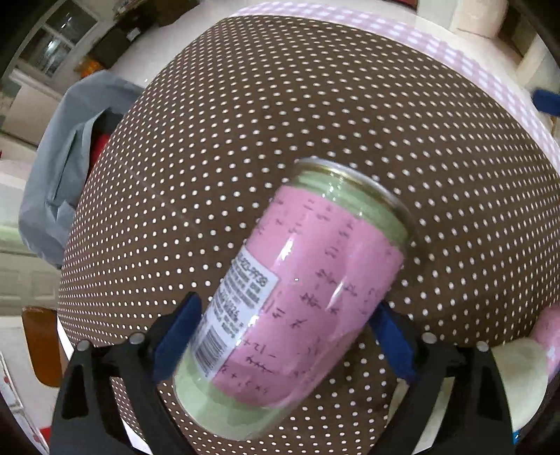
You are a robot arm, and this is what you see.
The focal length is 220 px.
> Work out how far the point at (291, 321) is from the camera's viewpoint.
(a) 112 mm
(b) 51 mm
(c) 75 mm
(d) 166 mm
c
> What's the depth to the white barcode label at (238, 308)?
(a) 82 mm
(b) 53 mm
a
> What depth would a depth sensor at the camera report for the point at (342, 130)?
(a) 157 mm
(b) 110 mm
a
